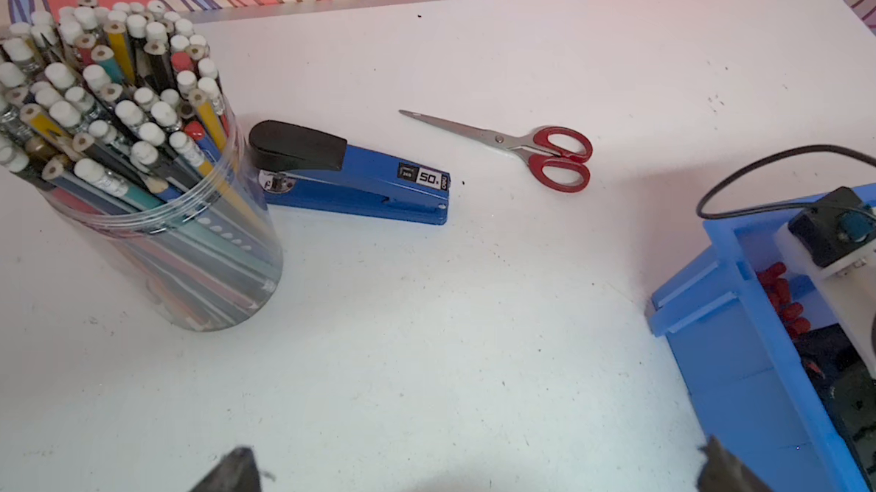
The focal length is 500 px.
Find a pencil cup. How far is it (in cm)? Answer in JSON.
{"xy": [197, 250], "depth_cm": 25.6}
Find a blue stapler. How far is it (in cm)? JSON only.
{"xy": [315, 171], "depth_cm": 35.4}
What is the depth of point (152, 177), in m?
0.20
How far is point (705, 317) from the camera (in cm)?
33.5
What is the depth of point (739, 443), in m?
0.32
